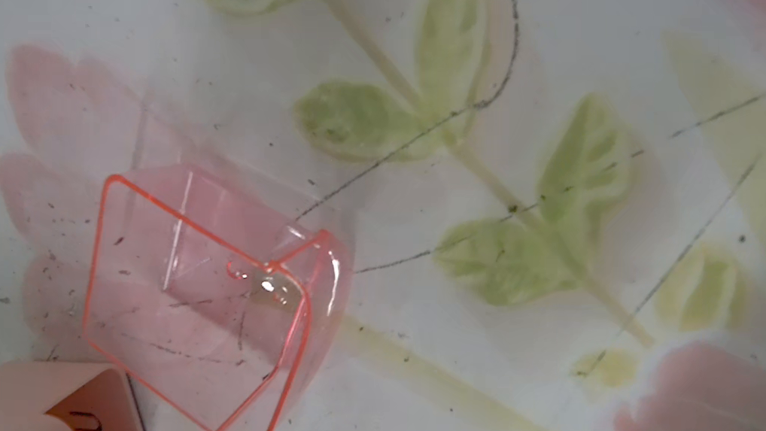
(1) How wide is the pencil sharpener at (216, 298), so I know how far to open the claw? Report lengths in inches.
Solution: 3.3in
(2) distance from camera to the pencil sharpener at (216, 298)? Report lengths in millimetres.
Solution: 160mm
